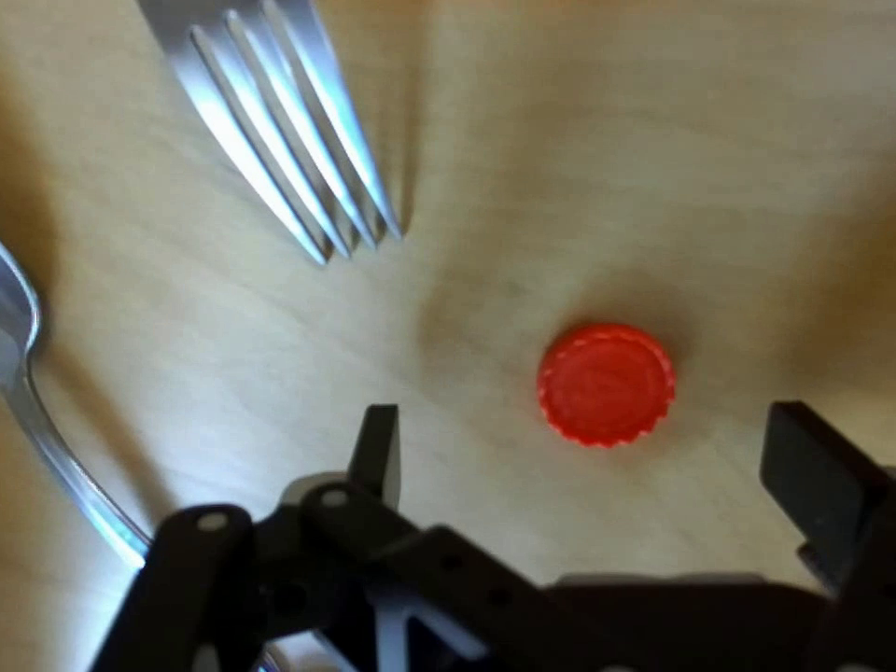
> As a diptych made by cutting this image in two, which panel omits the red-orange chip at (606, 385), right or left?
left
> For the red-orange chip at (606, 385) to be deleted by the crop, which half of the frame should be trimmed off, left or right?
right
